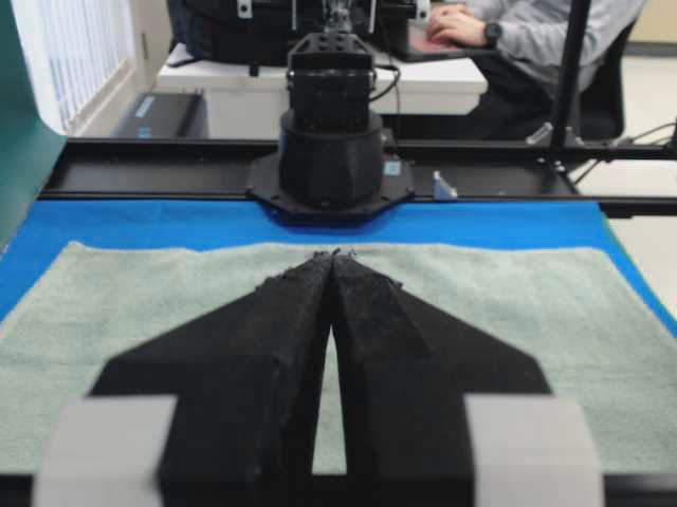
Question: What's the depth of the point at <229, 17> in this frame?
A) 4.3 m B) 2.2 m C) 1.2 m D) 0.6 m
Answer: C

Question: the depth at the point at <244, 112>?
A) 1.2 m B) 0.6 m
Answer: A

Question: distance from camera to the point at <416, 88>?
A) 2.6 m B) 0.6 m C) 1.2 m D) 5.5 m
Answer: C

Question: In this photo, does the point at <669, 152> lie less than 2 m from the point the shot was taken from?
A) No B) Yes
Answer: B

Question: Is the point at <537, 62> nearer than 3 m to the camera or not?
A) Yes B) No
Answer: A

Question: How far does the point at <537, 62> sit from the point at <416, 88>?
A) 0.9 m B) 1.9 m C) 0.4 m
Answer: C

Question: Checking: how far is the point at <270, 61> from my camera right now?
A) 0.8 m B) 1.2 m
Answer: B

